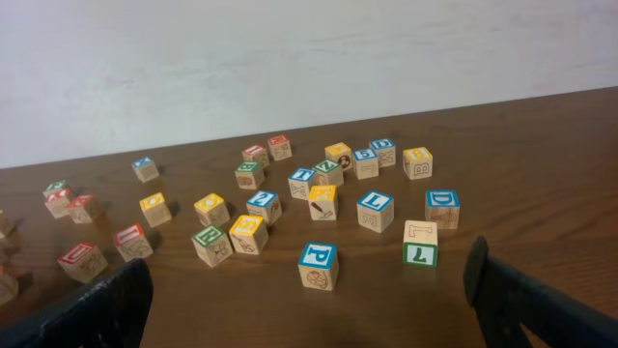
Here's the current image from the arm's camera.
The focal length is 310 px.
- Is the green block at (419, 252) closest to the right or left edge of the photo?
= right
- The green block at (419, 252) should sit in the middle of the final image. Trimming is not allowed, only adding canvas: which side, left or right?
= right
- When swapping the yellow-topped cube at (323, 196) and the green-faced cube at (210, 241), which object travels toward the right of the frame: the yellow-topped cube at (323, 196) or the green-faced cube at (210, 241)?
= the green-faced cube
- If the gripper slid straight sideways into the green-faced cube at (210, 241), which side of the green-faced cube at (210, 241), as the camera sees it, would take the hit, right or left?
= right
